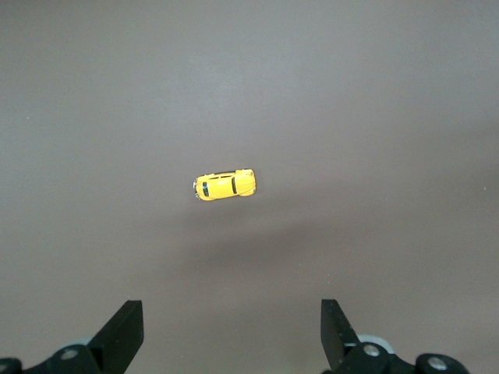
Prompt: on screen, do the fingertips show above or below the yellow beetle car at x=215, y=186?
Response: below

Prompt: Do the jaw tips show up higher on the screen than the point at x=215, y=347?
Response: yes

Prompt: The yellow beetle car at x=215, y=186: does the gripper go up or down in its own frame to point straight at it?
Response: up

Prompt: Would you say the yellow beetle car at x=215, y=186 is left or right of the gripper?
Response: left

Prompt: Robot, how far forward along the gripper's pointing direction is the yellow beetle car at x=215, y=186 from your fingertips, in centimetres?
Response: 35.8

